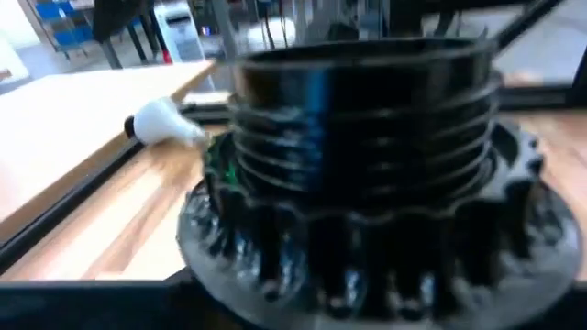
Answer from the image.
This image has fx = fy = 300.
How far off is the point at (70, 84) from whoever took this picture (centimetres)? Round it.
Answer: 101 cm
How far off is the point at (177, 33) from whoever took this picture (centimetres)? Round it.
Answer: 142 cm
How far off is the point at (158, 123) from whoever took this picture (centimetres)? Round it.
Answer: 50 cm
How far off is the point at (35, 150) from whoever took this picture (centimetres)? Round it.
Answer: 59 cm
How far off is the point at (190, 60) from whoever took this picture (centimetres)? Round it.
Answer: 150 cm
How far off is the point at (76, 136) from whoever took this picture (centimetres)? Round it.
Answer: 62 cm
